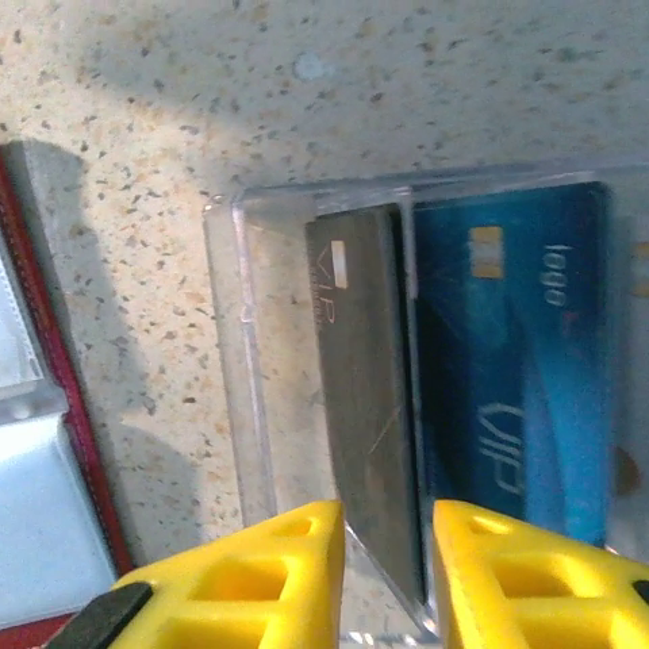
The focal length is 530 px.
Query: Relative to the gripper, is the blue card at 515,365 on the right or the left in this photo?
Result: right
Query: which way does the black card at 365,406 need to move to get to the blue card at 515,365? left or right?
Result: right
